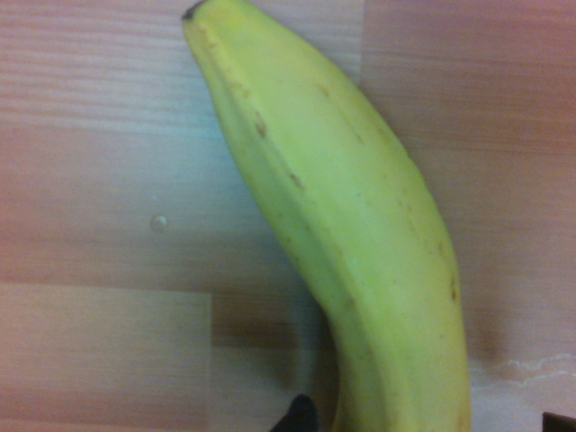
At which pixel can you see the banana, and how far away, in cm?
(351, 243), 11.3 cm

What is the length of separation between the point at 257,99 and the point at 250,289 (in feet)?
0.200

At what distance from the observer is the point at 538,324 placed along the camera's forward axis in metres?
0.153

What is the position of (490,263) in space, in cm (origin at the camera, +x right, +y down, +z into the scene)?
(5.5, 1.5, 15.0)

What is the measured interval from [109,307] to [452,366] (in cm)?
9.3

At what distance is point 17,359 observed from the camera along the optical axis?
15.8 cm

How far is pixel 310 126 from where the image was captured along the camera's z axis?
0.368ft

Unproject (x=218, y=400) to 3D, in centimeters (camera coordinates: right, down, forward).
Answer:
(-2.1, 5.5, 15.9)

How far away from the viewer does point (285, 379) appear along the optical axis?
158 millimetres

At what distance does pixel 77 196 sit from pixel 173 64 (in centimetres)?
4.4

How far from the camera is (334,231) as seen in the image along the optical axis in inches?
4.44

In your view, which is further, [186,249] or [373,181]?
[186,249]

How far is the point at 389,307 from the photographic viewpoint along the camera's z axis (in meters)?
0.113

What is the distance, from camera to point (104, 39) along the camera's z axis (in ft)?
0.466

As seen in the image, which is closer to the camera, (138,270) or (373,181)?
(373,181)

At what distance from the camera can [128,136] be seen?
146 mm

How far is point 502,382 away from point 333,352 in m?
0.049
